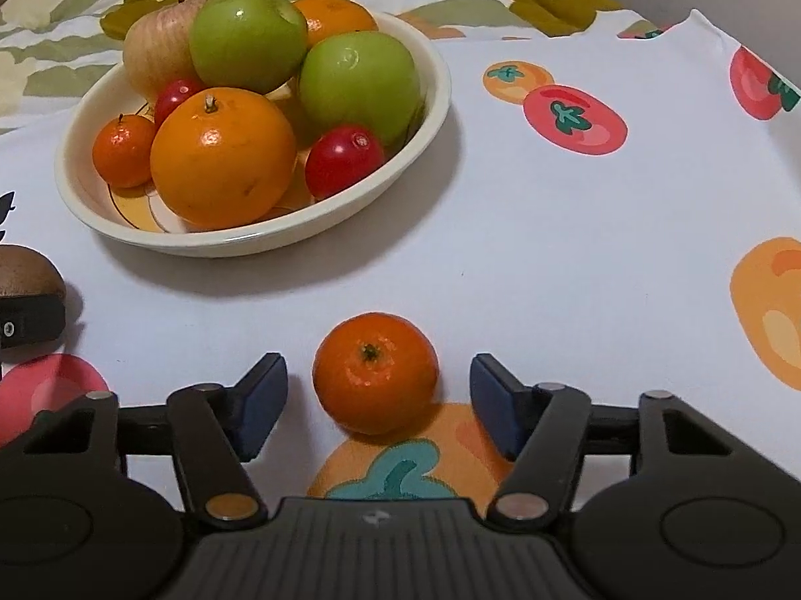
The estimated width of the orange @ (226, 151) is 5.8 cm.
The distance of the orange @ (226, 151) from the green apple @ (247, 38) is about 5.4 cm.
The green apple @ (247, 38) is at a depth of 18.9 cm.
